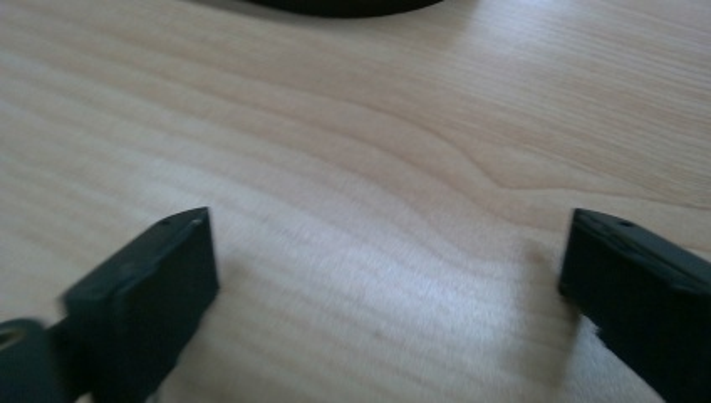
1. Work out which of the spot at pixel (443, 115) and the spot at pixel (235, 254) is closer to the camera.
the spot at pixel (235, 254)
2. What's the range from the camera to the spot at pixel (468, 198)?
11.1 centimeters
3. I need to know: is the spot at pixel (41, 170) over 5.3 centimeters from the camera? (Y/N)
Y
